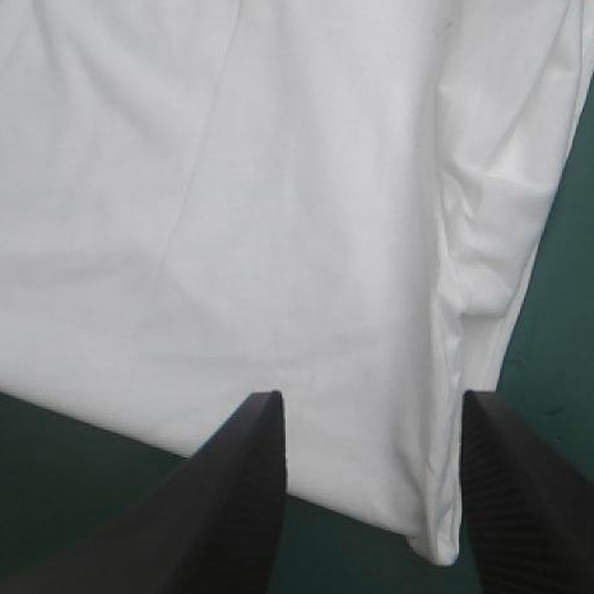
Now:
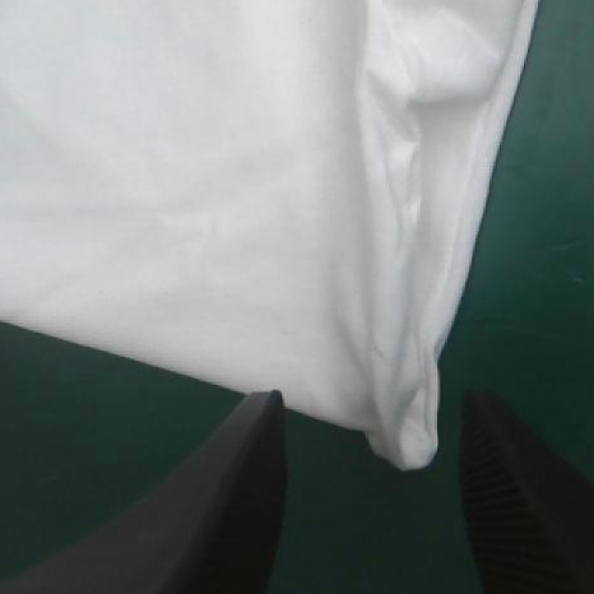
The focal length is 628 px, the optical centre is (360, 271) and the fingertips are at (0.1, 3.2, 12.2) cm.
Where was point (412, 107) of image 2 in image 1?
[461, 317]
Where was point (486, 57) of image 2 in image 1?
[504, 293]
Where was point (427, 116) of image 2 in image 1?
[466, 323]
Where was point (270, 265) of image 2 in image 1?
[351, 410]
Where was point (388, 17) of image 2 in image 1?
[451, 264]
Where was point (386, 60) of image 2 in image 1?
[449, 288]
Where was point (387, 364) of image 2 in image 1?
[436, 479]
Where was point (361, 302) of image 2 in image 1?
[418, 438]
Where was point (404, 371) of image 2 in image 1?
[445, 488]
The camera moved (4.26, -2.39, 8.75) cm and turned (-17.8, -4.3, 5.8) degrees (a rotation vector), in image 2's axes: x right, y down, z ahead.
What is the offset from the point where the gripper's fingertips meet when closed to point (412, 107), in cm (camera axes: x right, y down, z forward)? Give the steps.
Match in image 1: (461, 317)
Lens distortion: small
Corrected for the turn = (461, 317) rotated by (17.8, 4.3, -5.8) degrees = (508, 105)
Parallax in x = 508 − 412 = 96 px
Pixels from centre = 508 − 360 = 148 px
Depth = (focal length × move right − pixels from centre × move ahead) ÷ parallax = (628 × 4.26 − 148 × 8.75) ÷ 96 = (2675.28 − 1295) ÷ 96 = 1380.28 ÷ 96 = 14.4 cm
Right of the camera = (x − centre x) × depth ÷ focal length = (412 − 360) × 14.4 ÷ 628 = 1.2 cm
Down from the camera = (y − centre y) × depth ÷ focal length = (107 − 271) × 14.4 ÷ 628 = -3.8 cm
From the fingertips = (right, down, depth) − fingertips = (1.2, -3.8, 14.4) − (0.1, 3.2, 12.2) = (1.1, -7.0, 2.2) cm
Would the fingertips close on that exact spot? no
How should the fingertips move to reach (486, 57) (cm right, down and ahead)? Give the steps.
Match in image 1: (504, 293)
Lens distortion: small
Corrected for the turn = (504, 293) rotated by (17.8, 4.3, -5.8) degrees = (553, 73)
Parallax in x = 553 − 486 = 67 px
Pixels from centre = 553 − 360 = 193 px
Depth = (focal length × move right − pixels from centre × move ahead) ÷ parallax = (628 × 4.26 − 193 × 8.75) ÷ 67 = (2675.28 − 1688.75) ÷ 67 = 986.53 ÷ 67 = 14.7 cm
Right of the camera = (x − centre x) × depth ÷ focal length = (486 − 360) × 14.7 ÷ 628 = 2.9 cm
Down from the camera = (y − centre y) × depth ÷ focal length = (57 − 271) × 14.7 ÷ 628 = -5.0 cm
From the fingertips = (right, down, depth) − fingertips = (2.9, -5.0, 14.7) − (0.1, 3.2, 12.2) = (2.8, -8.2, 2.5) cm
Would the fingertips close on that exact spot? no
